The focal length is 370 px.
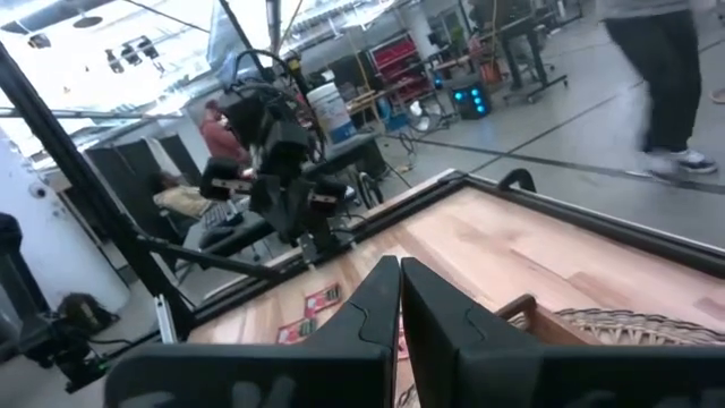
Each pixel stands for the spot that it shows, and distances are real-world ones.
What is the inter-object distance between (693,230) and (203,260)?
2.009 meters

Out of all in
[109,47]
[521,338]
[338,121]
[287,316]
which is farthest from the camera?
[109,47]

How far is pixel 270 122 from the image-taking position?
50.7 centimetres

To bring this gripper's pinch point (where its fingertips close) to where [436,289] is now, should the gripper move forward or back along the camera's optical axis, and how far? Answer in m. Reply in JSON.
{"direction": "back", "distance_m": 0.027}

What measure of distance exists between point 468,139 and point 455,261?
3947 millimetres

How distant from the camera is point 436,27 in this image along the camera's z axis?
4.786 meters

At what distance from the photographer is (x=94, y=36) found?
3809 millimetres

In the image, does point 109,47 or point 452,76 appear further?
point 452,76

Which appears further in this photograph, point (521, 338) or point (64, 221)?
point (64, 221)

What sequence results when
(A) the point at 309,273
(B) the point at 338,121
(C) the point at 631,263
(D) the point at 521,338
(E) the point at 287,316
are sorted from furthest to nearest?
(B) the point at 338,121, (A) the point at 309,273, (E) the point at 287,316, (C) the point at 631,263, (D) the point at 521,338

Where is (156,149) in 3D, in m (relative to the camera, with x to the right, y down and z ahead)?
(-2.336, -0.644, 4.126)

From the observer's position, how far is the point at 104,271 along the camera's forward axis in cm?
397.0

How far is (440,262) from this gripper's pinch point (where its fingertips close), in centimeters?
54.8

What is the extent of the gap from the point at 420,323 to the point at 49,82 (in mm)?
5030

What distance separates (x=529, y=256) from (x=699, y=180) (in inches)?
81.96

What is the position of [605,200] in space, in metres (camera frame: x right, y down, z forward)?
(1.400, -0.035, 2.116)

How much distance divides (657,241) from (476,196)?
1.300ft

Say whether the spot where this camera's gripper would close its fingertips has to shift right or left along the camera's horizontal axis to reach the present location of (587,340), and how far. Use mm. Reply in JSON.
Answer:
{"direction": "right", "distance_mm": 183}

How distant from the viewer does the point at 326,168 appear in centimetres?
125.7

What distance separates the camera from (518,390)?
4.1cm

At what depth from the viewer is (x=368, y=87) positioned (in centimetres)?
488.6

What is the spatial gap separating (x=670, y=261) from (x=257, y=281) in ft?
2.505

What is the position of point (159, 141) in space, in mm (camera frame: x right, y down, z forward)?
(-2310, -733, 4126)

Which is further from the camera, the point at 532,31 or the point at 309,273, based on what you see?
the point at 532,31

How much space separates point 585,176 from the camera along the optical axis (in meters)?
2.471

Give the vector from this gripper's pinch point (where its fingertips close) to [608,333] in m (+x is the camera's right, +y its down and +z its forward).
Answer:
(0.239, 0.111, 0.262)

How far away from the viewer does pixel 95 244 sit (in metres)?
4.004
